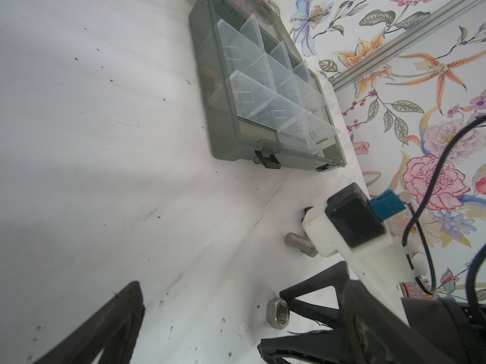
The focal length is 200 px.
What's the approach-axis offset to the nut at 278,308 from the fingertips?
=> 0.068 meters.
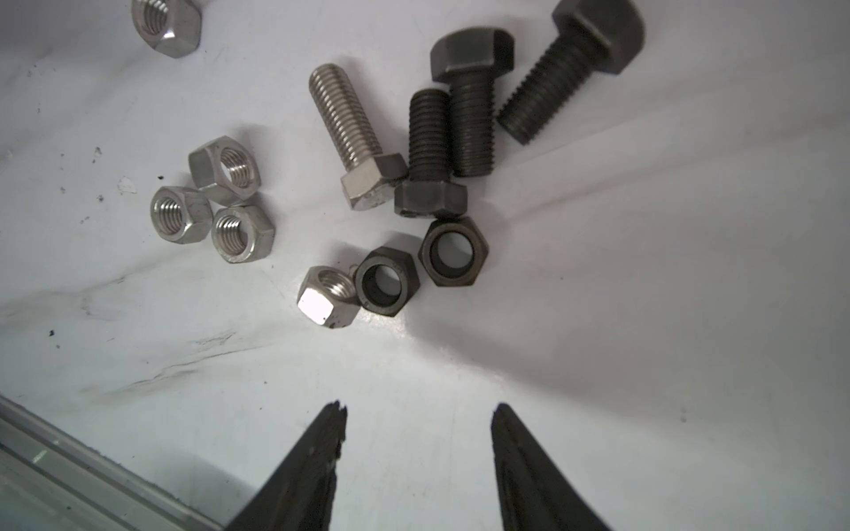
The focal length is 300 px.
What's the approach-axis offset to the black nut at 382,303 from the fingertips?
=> 0.036 meters.
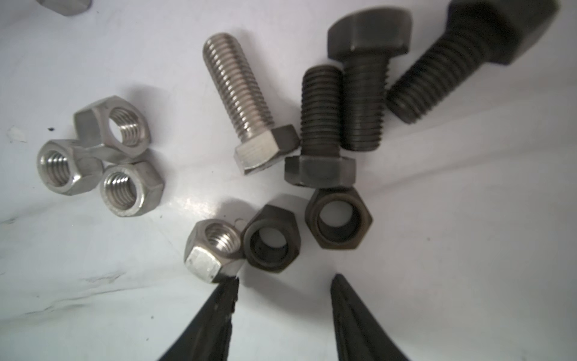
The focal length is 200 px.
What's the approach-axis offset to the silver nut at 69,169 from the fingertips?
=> 0.029 meters.
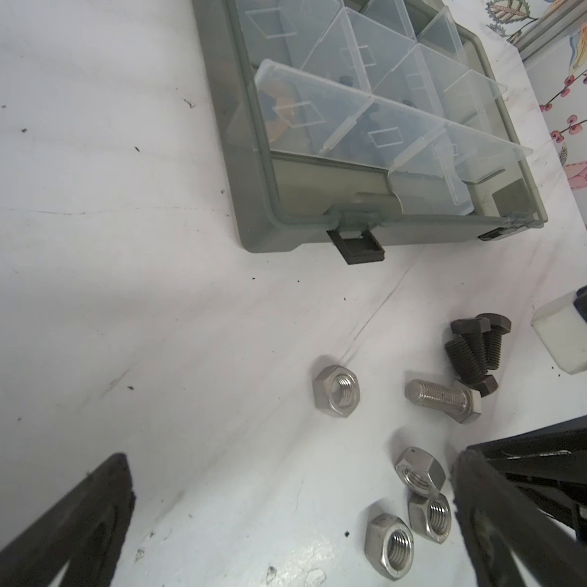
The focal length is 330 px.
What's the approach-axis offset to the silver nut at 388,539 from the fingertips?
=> 0.039 meters.
